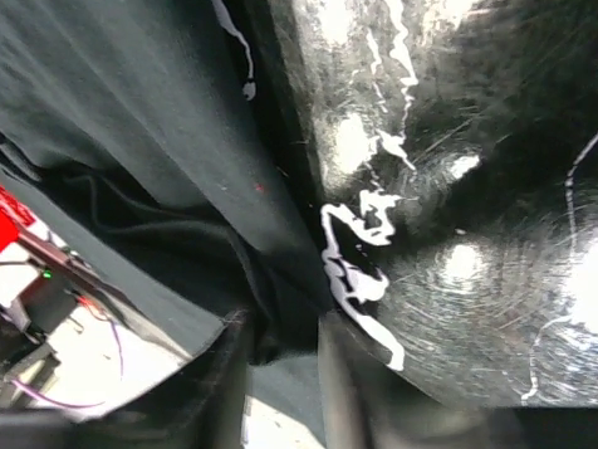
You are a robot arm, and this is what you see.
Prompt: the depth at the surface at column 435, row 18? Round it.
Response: 8 centimetres.

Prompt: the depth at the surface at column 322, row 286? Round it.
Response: 16 centimetres.

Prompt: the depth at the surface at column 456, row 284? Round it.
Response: 12 centimetres.

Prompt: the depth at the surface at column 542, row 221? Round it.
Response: 9 centimetres.

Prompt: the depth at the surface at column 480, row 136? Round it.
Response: 9 centimetres.

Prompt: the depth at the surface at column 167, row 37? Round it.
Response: 10 centimetres.

